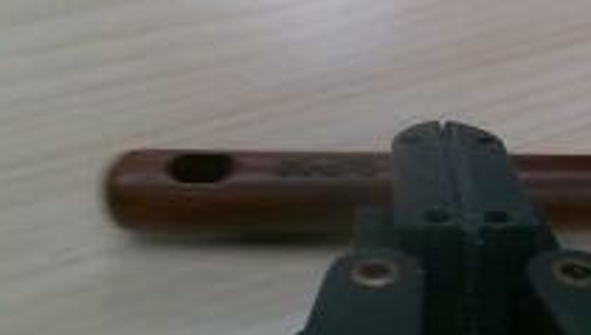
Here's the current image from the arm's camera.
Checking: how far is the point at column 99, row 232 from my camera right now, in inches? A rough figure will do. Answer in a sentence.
The camera is separated from the point at column 99, row 232 by 6 inches.
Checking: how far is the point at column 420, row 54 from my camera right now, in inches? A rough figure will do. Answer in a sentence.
The camera is separated from the point at column 420, row 54 by 7 inches.
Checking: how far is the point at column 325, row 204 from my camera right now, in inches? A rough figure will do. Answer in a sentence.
The camera is separated from the point at column 325, row 204 by 5 inches.
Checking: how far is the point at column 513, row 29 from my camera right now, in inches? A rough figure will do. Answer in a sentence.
The camera is separated from the point at column 513, row 29 by 7 inches.
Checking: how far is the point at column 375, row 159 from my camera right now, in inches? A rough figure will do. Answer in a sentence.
The camera is separated from the point at column 375, row 159 by 5 inches.
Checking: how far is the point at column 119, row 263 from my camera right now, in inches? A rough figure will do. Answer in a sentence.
The camera is separated from the point at column 119, row 263 by 6 inches.
